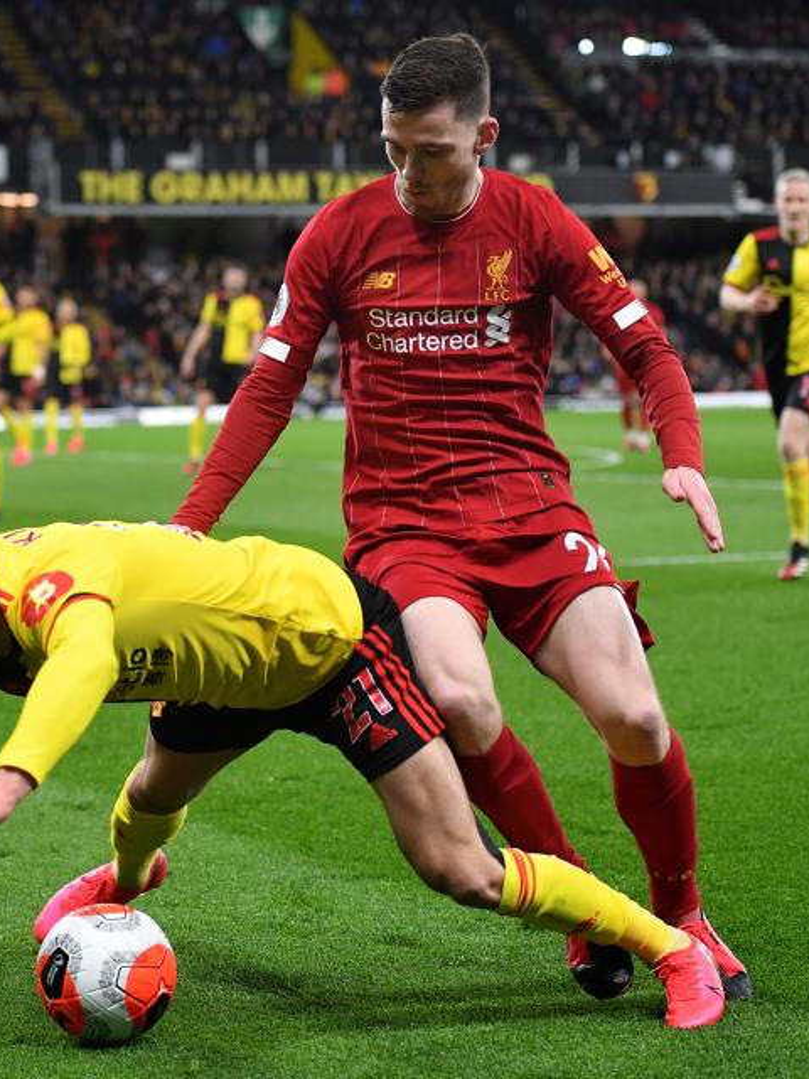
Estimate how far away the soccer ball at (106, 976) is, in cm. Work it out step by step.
Edge pixels: (34, 976), (178, 976)
True span ≈ 30.3 cm
Span in the image = 178 - 34 = 144 px
Focal length ≈ 1940 px
Depth = focal length · true span / span in the image = 1940 · 30.3 / 144 = 408.2 cm
